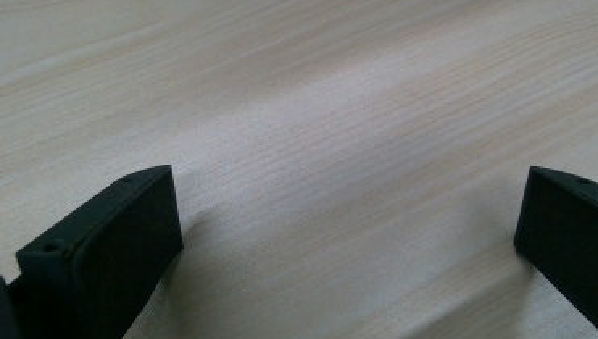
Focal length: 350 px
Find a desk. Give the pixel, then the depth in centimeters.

(313, 65), 12.8 cm

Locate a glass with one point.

I can't tell, because I don't see any glass.

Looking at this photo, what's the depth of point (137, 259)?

7.1 cm, roughly.

